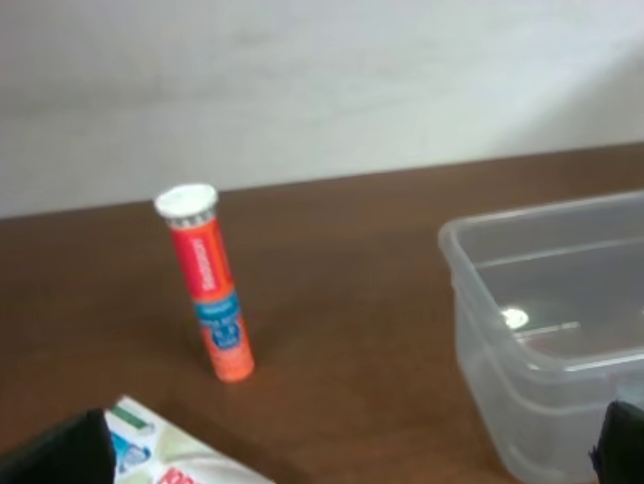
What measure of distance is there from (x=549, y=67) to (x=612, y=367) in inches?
18.87

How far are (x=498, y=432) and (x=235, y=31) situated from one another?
1.540ft

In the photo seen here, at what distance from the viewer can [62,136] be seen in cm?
59.3

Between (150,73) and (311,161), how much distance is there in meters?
0.201

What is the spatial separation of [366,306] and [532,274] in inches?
5.17

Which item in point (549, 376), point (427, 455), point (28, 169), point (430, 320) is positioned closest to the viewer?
point (549, 376)

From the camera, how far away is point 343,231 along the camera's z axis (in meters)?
0.503

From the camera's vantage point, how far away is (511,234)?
303 millimetres

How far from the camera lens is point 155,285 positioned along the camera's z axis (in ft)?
1.510

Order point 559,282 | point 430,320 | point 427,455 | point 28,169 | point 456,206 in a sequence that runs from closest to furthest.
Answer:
point 427,455 → point 559,282 → point 430,320 → point 456,206 → point 28,169

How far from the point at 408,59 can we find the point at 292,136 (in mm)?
159

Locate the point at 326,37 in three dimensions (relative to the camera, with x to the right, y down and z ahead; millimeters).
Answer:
(6, -221, 549)

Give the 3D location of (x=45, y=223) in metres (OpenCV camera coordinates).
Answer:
(-0.315, -0.021, 0.596)

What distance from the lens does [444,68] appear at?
22.35 inches

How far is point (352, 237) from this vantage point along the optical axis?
1.604ft

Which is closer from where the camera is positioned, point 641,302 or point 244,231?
point 641,302

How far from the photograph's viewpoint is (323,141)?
0.606 meters

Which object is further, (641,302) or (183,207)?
(641,302)

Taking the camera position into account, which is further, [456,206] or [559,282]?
[456,206]

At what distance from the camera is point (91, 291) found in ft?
1.518

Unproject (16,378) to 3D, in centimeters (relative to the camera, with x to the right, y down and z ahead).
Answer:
(-22.1, 9.9, 37.6)

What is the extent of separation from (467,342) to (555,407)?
86mm

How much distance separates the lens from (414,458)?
0.275m
